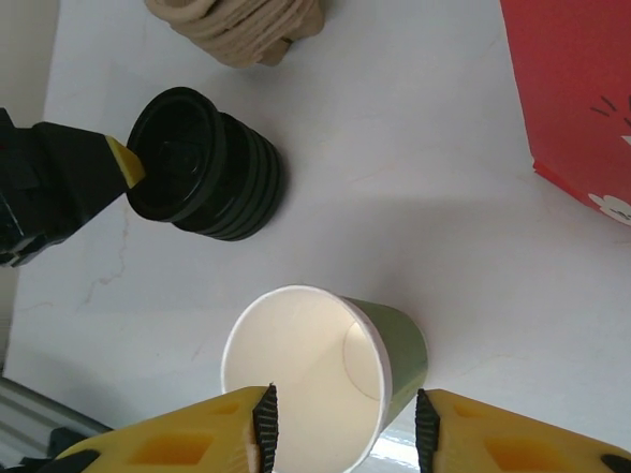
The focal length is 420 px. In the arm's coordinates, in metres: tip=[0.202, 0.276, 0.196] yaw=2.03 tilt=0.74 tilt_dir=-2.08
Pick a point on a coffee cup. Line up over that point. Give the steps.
Coffee cup: pixel (306, 393)
Spot straight below the gripper: (487, 346)
Offset right in the image ≈ -0.092 m
Offset up in the image ≈ -0.026 m
Image right, in the arm's axes = (cos(yaw), sin(yaw)) = (cos(2.03), sin(2.03)) = (-0.443, 0.896)
Image up, in the arm's axes = (-sin(yaw), cos(yaw)) = (-0.896, -0.443)
Move = offset right · image right + offset up · image up = -0.092 · (-0.443, 0.896) + (-0.026) · (-0.896, -0.443) = (0.064, -0.071) m
New position = tip + move = (0.202, 0.276) + (0.064, -0.071) = (0.266, 0.205) m
Length of the move = √(0.064² + (-0.071)²) = 0.096 m
Lined up before moving (within 0.02 m)? 0.096 ≥ 0.02, so no
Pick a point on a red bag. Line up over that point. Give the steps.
Red bag: pixel (611, 106)
Spot straight below the gripper: (487, 346)
Offset right in the image ≈ 0.058 m
Offset up in the image ≈ 0.075 m
Image right, in the arm's axes = (cos(yaw), sin(yaw)) = (cos(2.03), sin(2.03)) = (-0.443, 0.896)
Image up, in the arm's axes = (-sin(yaw), cos(yaw)) = (-0.896, -0.443)
Move = offset right · image right + offset up · image up = 0.058 · (-0.443, 0.896) + 0.075 · (-0.896, -0.443) = (-0.093, 0.019) m
New position = tip + move = (0.202, 0.276) + (-0.093, 0.019) = (0.109, 0.295) m
Length of the move = √((-0.093)² + 0.019²) = 0.095 m
Lined up before moving (within 0.02 m)? 0.095 ≥ 0.02, so no
